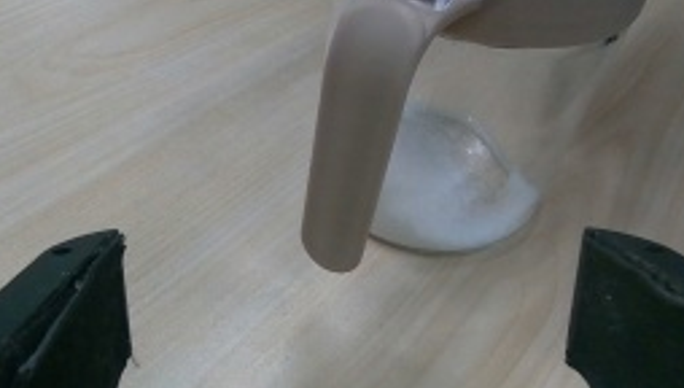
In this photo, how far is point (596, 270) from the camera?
0.088 m

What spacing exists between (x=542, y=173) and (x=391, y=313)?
0.064 meters

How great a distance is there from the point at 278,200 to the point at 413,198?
0.160ft

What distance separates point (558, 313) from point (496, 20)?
0.095m

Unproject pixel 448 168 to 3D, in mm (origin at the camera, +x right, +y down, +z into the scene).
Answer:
(29, -7, 164)

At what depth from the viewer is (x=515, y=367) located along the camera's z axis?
0.164m

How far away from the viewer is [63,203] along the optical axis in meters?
0.184

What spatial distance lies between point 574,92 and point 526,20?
38mm

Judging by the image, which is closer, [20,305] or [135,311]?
[20,305]

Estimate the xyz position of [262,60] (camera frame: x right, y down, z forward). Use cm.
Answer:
(-3.5, -5.8, 25.4)

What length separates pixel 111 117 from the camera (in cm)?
21.6

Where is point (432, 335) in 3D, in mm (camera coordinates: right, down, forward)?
(26, 41, 168)

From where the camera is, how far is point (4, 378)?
60mm

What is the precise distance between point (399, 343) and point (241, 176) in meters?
0.080

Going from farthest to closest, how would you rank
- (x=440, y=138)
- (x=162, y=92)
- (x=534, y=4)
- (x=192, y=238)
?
(x=162, y=92) → (x=192, y=238) → (x=440, y=138) → (x=534, y=4)

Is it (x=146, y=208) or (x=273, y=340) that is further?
(x=146, y=208)

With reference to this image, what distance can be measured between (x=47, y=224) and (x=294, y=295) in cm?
8.1

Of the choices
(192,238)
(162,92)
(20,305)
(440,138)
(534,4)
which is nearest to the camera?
(20,305)

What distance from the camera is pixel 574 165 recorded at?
8.99 inches

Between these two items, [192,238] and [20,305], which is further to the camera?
[192,238]

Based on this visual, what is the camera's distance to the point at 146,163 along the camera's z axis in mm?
202

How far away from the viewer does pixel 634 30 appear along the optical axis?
311 millimetres

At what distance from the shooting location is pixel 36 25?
25.2cm
